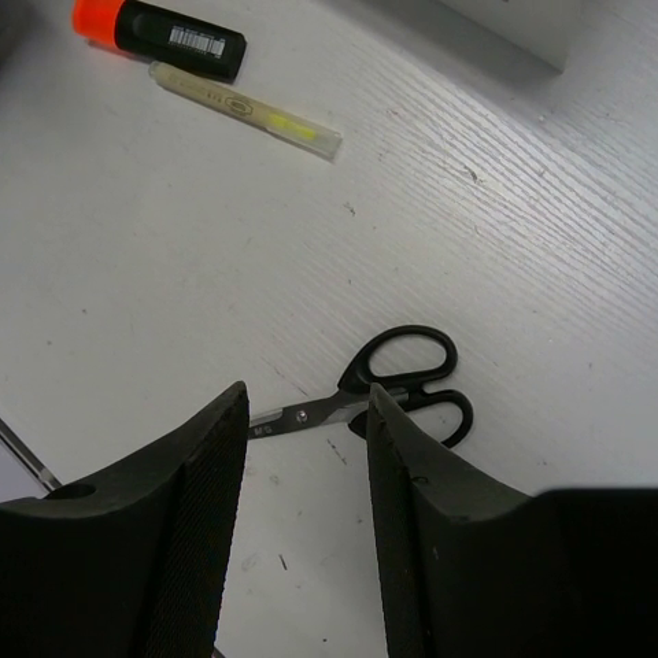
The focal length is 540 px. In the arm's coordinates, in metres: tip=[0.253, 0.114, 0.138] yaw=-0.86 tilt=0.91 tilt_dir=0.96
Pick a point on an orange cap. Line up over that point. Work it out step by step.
Orange cap: pixel (99, 21)
Going straight down, the gripper lands at: (394, 365)
Offset right in the picture ≈ -0.164 m
Offset up in the picture ≈ 0.188 m
Picture right, in the arm's axes = (cos(yaw), sin(yaw)) = (cos(-0.86), sin(-0.86)) = (0.652, -0.758)
Picture up, in the arm's axes = (-sin(yaw), cos(yaw)) = (0.758, 0.652)
Move = offset right × picture right + offset up × picture up = -0.164 × (0.652, -0.758) + 0.188 × (0.758, 0.652) = (0.036, 0.247) m
Goal = tip + move = (0.253, 0.114) + (0.036, 0.247) = (0.289, 0.361) m
Distance to move = √(0.036² + 0.247²) = 0.250 m
Lined up already (within 0.02 m)? 0.250 ≥ 0.02, so no
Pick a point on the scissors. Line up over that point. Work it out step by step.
Scissors: pixel (348, 405)
Going straight down, the gripper lands at: (394, 365)
Offset right in the picture ≈ -0.023 m
Offset up in the picture ≈ -0.021 m
Picture right, in the arm's axes = (cos(yaw), sin(yaw)) = (cos(-0.86), sin(-0.86)) = (0.652, -0.758)
Picture up, in the arm's axes = (-sin(yaw), cos(yaw)) = (0.758, 0.652)
Move = offset right × picture right + offset up × picture up = -0.023 × (0.652, -0.758) + (-0.021) × (0.758, 0.652) = (-0.031, 0.004) m
Goal = tip + move = (0.253, 0.114) + (-0.031, 0.004) = (0.222, 0.118) m
Distance to move = √((-0.031)² + 0.004²) = 0.031 m
Lined up already (within 0.02 m)? 0.031 ≥ 0.02, so no
